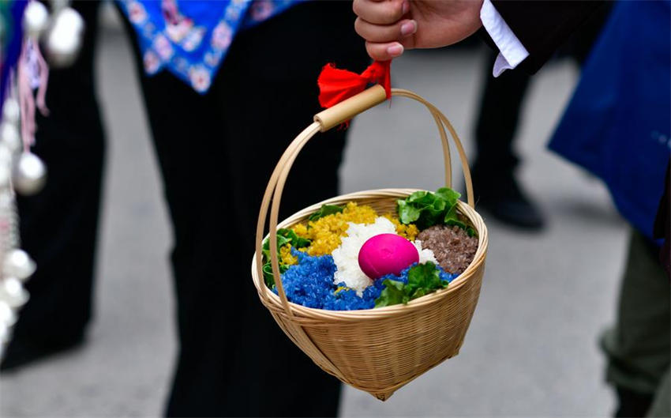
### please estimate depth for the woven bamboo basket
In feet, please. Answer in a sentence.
Measured from the camera, the woven bamboo basket is 4 feet away.

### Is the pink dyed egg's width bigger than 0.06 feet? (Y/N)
Y

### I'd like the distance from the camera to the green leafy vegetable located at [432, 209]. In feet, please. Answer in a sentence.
The green leafy vegetable located at [432, 209] lies at roughly 4 feet from the camera.

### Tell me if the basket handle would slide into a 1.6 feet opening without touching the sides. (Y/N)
Y

